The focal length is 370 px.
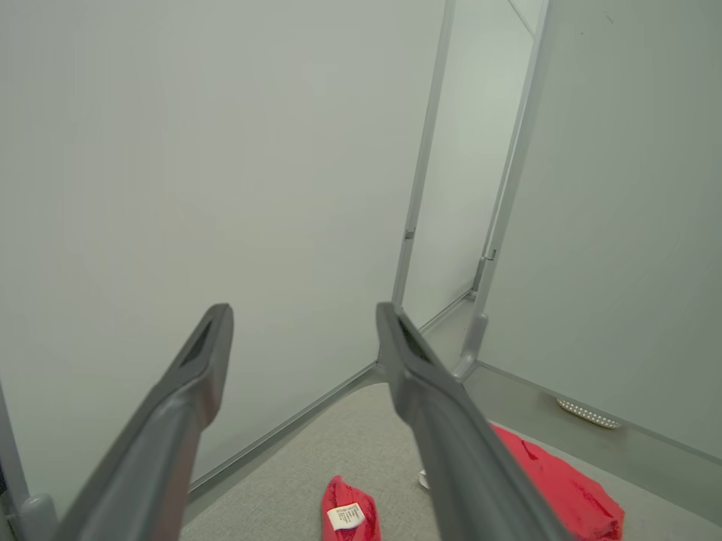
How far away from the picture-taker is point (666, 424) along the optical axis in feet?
2.469

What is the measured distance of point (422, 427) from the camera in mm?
75

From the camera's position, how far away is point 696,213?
66.0cm

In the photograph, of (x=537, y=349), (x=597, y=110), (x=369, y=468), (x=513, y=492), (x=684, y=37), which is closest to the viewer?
(x=513, y=492)

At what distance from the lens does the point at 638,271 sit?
0.721 meters

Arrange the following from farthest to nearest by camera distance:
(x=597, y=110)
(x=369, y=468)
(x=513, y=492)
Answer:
(x=597, y=110) > (x=369, y=468) > (x=513, y=492)

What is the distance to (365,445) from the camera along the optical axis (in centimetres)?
44.5

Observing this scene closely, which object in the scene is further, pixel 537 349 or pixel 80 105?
pixel 537 349

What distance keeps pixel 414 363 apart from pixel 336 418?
438 millimetres

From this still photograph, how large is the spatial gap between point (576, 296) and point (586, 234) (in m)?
0.125

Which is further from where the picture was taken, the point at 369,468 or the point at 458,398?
the point at 369,468

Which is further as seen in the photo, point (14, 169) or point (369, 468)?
point (369, 468)

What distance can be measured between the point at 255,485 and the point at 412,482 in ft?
0.559

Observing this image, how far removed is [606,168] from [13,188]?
2.835 feet

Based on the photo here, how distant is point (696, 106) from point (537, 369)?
0.545m

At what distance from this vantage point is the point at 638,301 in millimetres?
732

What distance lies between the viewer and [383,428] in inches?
18.82

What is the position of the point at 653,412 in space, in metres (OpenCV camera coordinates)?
(0.574, 0.280, 0.762)

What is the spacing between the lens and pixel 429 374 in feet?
0.263

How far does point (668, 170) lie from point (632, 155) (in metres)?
0.060

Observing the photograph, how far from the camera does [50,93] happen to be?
0.292 meters

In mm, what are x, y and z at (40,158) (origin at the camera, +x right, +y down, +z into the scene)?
(-289, -103, 296)

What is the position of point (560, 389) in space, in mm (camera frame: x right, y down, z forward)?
(427, 258, 829)
